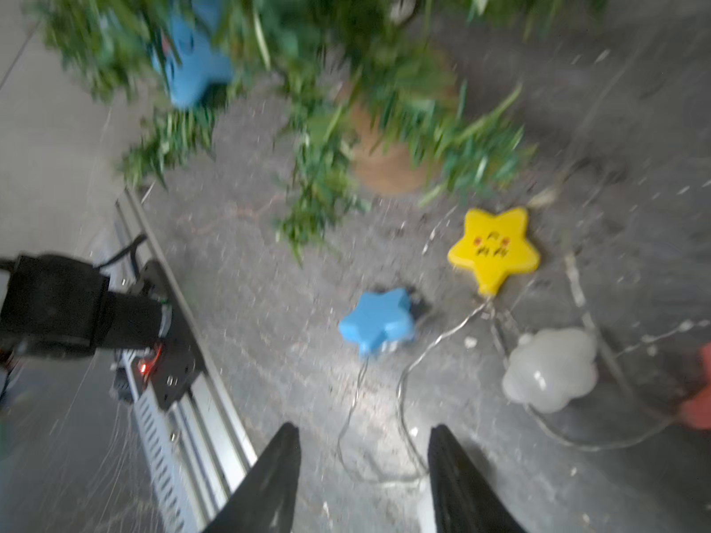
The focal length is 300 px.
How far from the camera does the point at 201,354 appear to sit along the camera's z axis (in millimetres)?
343

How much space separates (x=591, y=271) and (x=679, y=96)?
11.8 cm

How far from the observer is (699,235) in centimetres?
16.0

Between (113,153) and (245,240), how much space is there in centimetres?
36.1

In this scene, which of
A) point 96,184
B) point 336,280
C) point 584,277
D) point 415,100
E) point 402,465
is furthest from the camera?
point 96,184

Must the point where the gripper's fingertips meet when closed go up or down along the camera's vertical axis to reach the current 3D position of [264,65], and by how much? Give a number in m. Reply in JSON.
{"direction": "up", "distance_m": 0.110}

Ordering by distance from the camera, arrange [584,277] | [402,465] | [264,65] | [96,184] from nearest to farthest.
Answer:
[264,65], [584,277], [402,465], [96,184]

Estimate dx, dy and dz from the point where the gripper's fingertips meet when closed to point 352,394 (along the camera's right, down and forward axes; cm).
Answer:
(-0.7, 4.6, 14.6)

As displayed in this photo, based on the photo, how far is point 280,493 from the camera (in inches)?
2.95

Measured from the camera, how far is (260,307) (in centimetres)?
31.6

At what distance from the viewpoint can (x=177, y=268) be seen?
409 mm

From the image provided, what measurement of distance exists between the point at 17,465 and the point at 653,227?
823 millimetres

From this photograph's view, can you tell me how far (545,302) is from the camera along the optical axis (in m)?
0.19

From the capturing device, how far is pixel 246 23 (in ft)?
0.30

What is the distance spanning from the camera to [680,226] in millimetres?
165

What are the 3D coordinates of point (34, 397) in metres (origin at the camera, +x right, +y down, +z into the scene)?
(-0.522, 0.200, 0.508)

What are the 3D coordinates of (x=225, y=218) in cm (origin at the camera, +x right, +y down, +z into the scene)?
(-16.3, -5.6, 38.5)

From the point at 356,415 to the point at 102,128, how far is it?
57.9 centimetres

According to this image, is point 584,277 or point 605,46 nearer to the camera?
point 584,277

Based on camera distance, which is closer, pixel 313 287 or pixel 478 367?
pixel 478 367

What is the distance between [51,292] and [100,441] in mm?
216

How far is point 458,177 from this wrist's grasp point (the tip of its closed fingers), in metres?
0.10

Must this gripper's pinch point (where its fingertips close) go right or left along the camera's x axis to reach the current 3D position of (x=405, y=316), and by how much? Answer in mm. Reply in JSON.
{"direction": "right", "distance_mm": 31}

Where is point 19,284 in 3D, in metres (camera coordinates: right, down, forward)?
(-0.283, 0.015, 0.265)

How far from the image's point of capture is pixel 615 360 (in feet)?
0.54

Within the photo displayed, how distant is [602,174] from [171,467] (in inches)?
17.77
